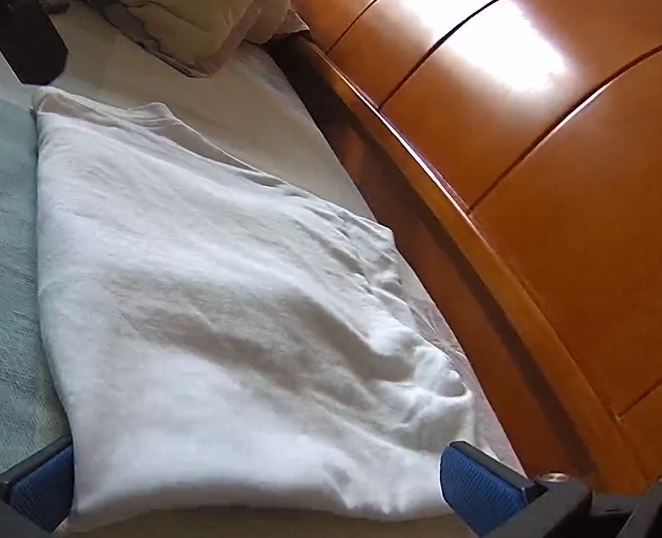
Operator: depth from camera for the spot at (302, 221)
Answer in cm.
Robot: It's roughly 32.4 centimetres from the lens.
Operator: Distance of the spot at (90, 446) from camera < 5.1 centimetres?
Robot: no
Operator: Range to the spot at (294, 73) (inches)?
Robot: That's 36.6 inches.
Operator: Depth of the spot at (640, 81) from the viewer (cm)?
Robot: It's roughly 44.0 centimetres from the lens.
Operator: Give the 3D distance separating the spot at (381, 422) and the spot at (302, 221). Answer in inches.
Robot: Estimated: 5.5 inches.
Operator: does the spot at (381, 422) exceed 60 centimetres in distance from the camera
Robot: no
